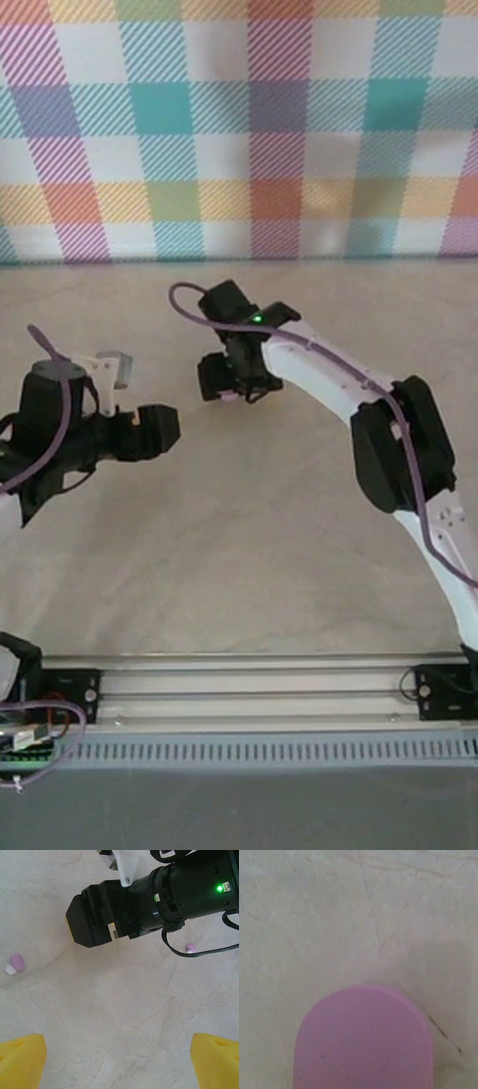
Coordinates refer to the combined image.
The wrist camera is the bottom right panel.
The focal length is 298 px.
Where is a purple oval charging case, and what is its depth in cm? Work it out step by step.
Pixel: (361, 1080)
Opposite edges: (293, 1082), (433, 1082)
Size in pixels = 433 - 293 = 140 px
Actual size ≈ 4.0 cm
Depth = focal length × actual size / size in pixels = 298 × 4.0 / 140 = 8.5 cm
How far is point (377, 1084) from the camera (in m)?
0.082
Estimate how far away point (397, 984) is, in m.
0.104
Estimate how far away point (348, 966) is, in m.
0.106
